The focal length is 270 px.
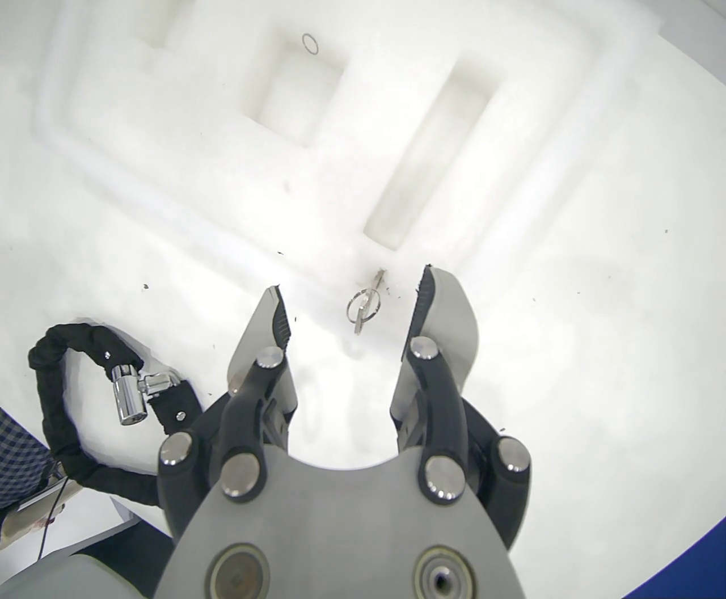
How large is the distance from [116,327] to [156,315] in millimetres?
50

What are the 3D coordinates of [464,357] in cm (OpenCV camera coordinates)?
(3.6, 2.3, 8.6)

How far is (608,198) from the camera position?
157 mm

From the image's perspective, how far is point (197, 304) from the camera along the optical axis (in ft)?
0.72

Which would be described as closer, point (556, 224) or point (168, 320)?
point (556, 224)

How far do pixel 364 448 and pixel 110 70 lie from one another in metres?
0.34

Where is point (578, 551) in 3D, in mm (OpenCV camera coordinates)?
(211, 246, 217)

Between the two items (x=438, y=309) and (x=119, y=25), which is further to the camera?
(x=119, y=25)

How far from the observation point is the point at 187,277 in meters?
0.21

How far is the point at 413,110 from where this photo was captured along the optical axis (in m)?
0.14

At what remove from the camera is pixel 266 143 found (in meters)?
0.17

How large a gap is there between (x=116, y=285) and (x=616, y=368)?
404mm

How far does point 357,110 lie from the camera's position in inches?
5.89

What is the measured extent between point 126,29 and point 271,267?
0.18m

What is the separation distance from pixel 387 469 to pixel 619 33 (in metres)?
0.23

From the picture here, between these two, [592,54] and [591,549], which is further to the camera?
[591,549]

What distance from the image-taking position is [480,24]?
12.9 cm

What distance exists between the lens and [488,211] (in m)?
0.15

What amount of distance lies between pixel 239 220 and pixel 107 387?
23.1cm

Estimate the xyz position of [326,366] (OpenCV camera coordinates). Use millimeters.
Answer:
(-22, 63, 215)

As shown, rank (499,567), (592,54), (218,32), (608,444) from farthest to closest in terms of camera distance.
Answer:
(608,444)
(218,32)
(592,54)
(499,567)

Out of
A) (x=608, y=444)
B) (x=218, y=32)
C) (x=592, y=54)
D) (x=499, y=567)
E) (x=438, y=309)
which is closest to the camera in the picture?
(x=499, y=567)

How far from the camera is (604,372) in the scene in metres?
0.18
